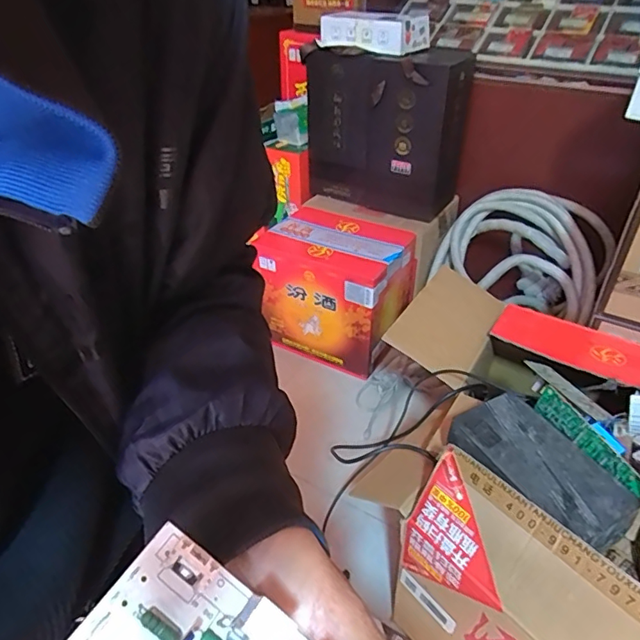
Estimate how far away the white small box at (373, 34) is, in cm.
114.3
